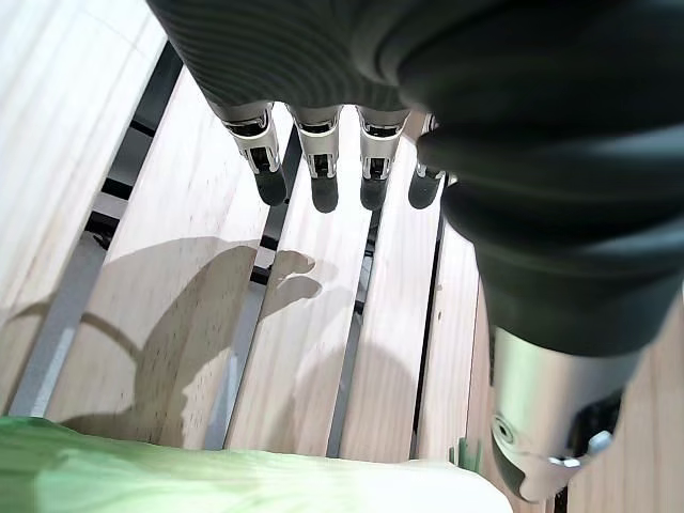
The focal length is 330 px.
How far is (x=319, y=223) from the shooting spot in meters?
0.24

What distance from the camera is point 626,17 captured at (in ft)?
0.13

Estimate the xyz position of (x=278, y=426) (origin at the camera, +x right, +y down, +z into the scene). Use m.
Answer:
(-0.044, 0.093, 0.207)

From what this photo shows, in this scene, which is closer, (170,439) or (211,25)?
(211,25)

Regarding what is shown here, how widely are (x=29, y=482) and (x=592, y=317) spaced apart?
0.18 meters

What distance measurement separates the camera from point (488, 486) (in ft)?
0.70

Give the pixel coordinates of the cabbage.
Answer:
[215, 481]

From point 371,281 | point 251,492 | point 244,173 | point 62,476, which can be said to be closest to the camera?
point 62,476

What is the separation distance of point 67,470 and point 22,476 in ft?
0.04

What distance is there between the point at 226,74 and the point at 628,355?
0.11 metres

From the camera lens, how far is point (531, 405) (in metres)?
0.08

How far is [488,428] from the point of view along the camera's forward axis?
11.81 inches

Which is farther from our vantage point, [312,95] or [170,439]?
[170,439]

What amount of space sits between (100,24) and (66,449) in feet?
0.64

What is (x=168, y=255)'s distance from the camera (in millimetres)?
178

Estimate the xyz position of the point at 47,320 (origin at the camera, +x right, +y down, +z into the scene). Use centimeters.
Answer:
(-13.2, 1.9, 14.6)

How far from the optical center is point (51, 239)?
0.488 ft

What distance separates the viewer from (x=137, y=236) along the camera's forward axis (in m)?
0.17
